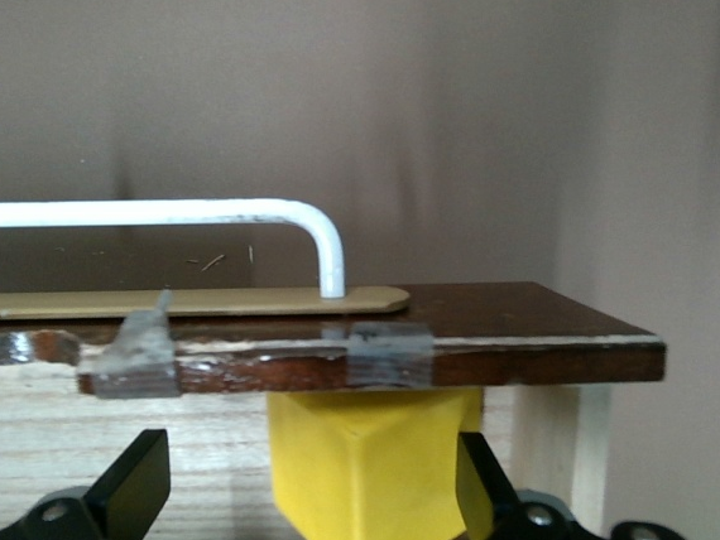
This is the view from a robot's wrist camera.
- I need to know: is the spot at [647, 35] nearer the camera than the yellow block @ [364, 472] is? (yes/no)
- no
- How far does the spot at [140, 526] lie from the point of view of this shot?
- 5 inches
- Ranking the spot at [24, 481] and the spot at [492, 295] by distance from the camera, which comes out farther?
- the spot at [24, 481]
